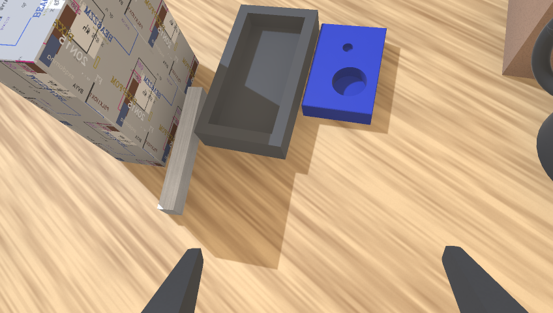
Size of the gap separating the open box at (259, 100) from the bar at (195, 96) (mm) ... 5
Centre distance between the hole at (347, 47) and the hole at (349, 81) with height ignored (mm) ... 31
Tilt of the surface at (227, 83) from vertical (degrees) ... 1
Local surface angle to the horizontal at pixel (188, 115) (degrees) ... 0
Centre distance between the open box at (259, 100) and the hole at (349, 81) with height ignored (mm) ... 69
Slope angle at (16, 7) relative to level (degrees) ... 0
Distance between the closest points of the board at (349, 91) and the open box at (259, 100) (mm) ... 4
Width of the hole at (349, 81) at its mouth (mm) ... 26
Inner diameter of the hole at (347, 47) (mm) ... 8
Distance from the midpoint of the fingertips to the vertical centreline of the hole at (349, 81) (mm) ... 140
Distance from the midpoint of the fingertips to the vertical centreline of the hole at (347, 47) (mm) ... 171
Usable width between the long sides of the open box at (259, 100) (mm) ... 49
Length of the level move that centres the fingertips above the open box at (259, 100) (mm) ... 159
